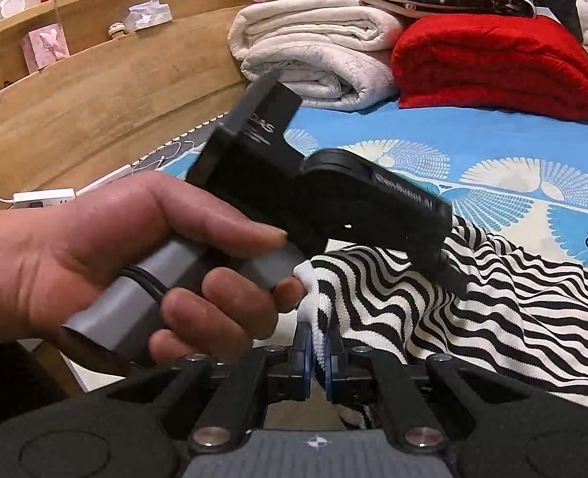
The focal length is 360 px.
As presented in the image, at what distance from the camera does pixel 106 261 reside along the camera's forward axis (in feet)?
0.519

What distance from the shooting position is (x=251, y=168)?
0.180 metres

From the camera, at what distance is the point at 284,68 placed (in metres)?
1.088

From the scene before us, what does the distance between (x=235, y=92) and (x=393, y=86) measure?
610 millimetres

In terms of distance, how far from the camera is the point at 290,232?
0.658ft

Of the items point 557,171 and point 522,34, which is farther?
point 522,34

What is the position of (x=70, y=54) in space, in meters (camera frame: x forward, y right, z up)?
(0.817, -0.681, 0.550)

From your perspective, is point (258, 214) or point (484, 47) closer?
point (258, 214)

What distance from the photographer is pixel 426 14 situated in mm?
823

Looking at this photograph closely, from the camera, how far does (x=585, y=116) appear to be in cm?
63.3

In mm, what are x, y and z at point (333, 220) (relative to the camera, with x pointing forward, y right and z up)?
(191, 21, 10)

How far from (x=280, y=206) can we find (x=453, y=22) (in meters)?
0.861

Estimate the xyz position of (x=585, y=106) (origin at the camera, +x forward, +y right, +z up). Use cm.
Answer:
(61.5, 70.2, 33.1)

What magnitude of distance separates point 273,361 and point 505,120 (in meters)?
0.880

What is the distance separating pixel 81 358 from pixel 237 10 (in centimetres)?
139.9

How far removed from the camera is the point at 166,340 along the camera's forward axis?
14.9 cm

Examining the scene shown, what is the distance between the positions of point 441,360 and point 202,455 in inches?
2.46

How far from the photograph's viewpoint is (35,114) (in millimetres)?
765

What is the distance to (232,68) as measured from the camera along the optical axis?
1239mm

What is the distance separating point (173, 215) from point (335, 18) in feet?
3.342

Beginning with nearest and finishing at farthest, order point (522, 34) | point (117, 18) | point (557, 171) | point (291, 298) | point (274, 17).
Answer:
point (291, 298) < point (557, 171) < point (522, 34) < point (117, 18) < point (274, 17)

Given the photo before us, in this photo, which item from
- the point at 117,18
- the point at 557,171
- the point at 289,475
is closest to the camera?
the point at 289,475

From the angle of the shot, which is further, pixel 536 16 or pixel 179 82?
pixel 179 82
